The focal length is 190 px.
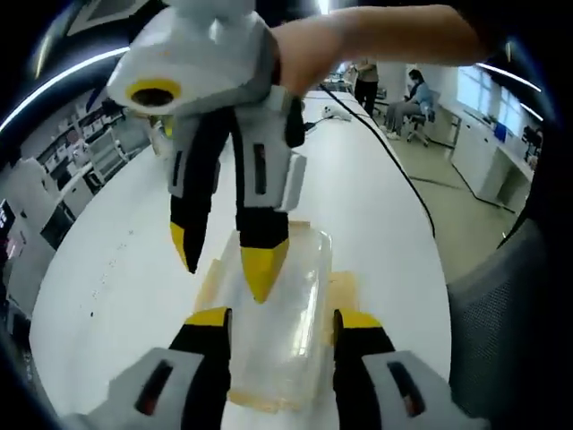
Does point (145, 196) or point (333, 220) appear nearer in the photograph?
point (333, 220)

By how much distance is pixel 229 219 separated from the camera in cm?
32.0

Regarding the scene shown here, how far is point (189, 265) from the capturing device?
0.144 meters

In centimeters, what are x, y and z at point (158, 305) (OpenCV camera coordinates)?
(-18.6, 12.2, 21.6)

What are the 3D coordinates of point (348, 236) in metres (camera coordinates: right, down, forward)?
(0.097, 0.020, 0.270)

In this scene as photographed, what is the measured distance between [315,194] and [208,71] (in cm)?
30.2

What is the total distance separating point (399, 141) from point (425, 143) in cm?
56.0

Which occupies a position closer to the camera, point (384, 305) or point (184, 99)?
point (184, 99)

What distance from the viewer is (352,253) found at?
0.814 feet

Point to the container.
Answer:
[277, 313]

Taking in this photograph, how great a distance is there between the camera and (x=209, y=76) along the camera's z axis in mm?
56

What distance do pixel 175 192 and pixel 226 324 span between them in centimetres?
9.9

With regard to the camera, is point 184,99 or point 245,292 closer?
point 184,99

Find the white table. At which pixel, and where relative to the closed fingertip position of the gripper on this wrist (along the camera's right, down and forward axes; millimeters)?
(134, 259), offset (-285, 21, 154)

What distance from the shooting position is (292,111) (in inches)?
3.54

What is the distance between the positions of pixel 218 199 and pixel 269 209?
0.973 feet

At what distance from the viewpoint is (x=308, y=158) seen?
44.2cm

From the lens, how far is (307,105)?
87.9cm

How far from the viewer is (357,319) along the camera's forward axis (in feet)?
0.281
